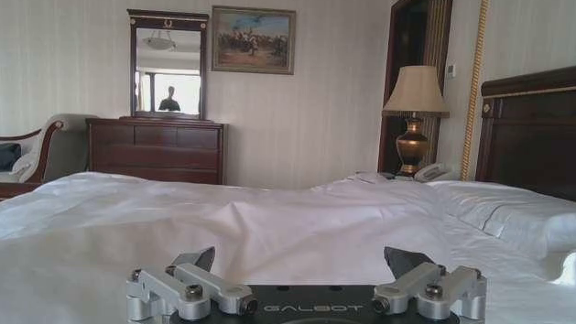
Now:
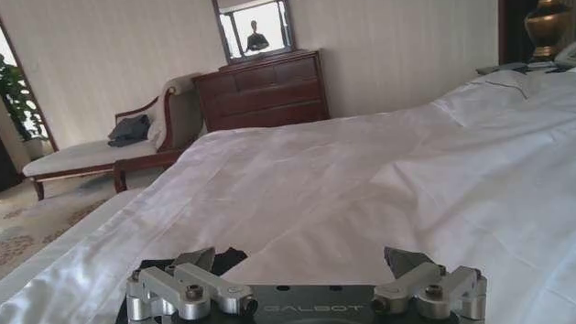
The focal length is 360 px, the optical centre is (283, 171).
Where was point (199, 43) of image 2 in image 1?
[105, 87]
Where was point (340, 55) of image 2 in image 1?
[244, 134]
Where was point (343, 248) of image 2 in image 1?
[124, 252]
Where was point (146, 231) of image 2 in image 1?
out of view
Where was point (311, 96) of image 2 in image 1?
[208, 165]
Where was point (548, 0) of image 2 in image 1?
[413, 129]
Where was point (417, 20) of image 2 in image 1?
[316, 121]
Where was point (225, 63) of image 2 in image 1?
[128, 114]
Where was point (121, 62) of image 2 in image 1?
[8, 83]
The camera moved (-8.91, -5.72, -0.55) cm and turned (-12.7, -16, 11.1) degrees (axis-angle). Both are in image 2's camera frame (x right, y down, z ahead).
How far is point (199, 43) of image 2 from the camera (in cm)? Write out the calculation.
Match in image 1: (105, 87)
Lens distortion: small
Corrected for the turn = (105, 87) rotated by (12.7, 16, -11.1) degrees = (190, 37)
Parallax in x = 190 - 199 = -9 px, too small to triangulate
Estimated depth ~ 360.8 cm
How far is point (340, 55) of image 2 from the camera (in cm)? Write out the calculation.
Match in image 1: (244, 134)
Lens distortion: small
Corrected for the turn = (244, 134) rotated by (12.7, 16, -11.1) degrees = (331, 48)
Parallax in x = 331 - 340 = -9 px, too small to triangulate
Estimated depth ~ 345.4 cm
